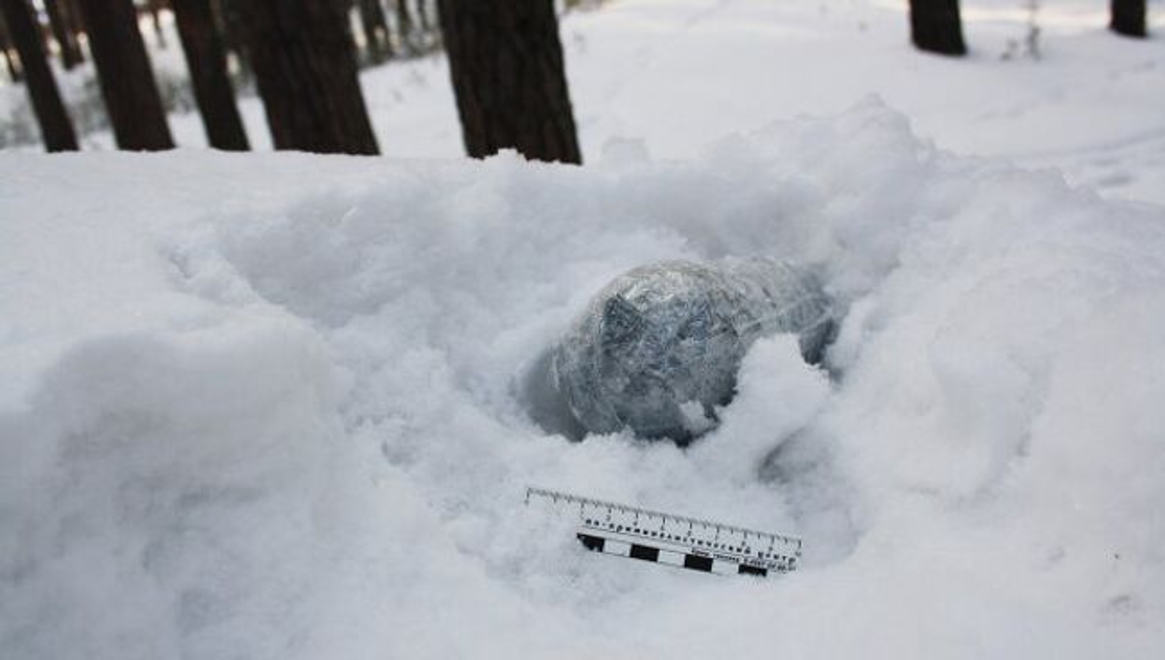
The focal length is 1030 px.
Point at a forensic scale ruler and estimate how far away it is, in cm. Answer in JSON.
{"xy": [673, 538], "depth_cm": 38.0}
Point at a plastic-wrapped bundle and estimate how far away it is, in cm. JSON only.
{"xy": [680, 341], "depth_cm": 41.5}
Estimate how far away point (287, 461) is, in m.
0.345
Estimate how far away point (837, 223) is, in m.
0.516
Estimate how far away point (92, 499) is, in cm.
31.1
